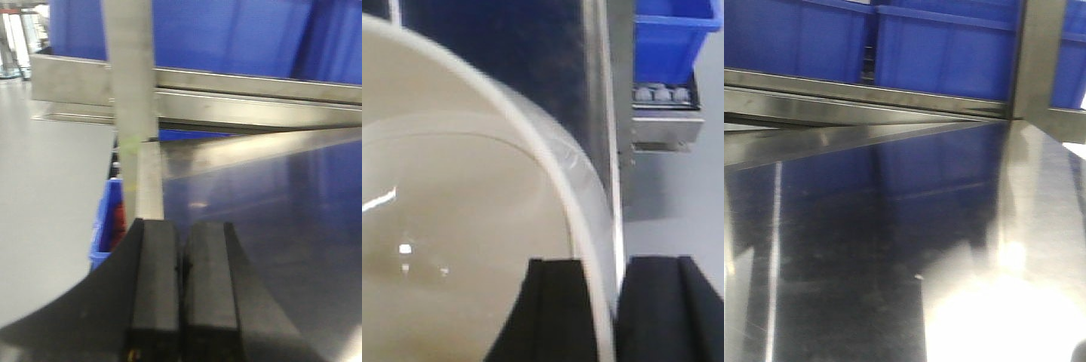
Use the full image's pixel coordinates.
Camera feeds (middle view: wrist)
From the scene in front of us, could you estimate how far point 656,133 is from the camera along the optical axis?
1061 millimetres

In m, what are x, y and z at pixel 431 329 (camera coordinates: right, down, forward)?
(-0.031, 0.042, 0.179)

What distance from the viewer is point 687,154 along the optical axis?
3.965 feet

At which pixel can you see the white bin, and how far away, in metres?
(382, 229), 0.183 metres

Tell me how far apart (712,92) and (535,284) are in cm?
127.3

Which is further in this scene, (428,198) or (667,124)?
(667,124)

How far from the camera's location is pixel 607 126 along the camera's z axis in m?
0.318

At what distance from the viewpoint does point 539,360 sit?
0.087 meters

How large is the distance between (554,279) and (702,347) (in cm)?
2.9

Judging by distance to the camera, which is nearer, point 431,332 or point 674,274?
point 674,274

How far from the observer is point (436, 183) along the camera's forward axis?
179 millimetres

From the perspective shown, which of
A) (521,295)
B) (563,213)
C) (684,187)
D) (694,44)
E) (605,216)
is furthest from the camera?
(684,187)

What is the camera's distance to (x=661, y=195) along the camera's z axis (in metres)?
1.166

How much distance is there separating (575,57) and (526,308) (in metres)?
0.259

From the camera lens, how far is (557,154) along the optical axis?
11.9 cm

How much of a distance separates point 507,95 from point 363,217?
0.081m

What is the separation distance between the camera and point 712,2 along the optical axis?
98.3cm

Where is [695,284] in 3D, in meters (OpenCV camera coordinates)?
(0.026, 0.018, 0.101)
